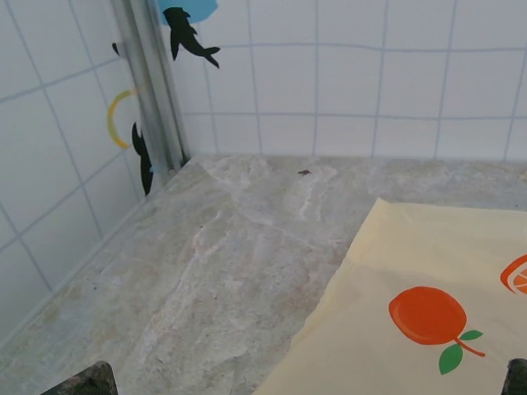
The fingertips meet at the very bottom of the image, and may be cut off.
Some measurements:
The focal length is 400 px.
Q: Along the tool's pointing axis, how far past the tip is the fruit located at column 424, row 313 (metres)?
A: 0.141 metres more.
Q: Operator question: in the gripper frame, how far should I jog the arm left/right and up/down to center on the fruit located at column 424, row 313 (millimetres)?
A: Move the gripper 77 millimetres to the right and 85 millimetres down.
